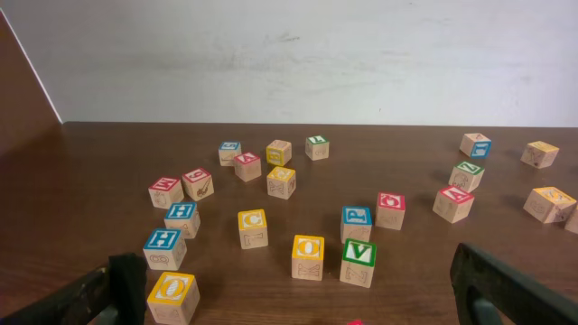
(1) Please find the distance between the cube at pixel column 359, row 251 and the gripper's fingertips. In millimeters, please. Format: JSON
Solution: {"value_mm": 205}
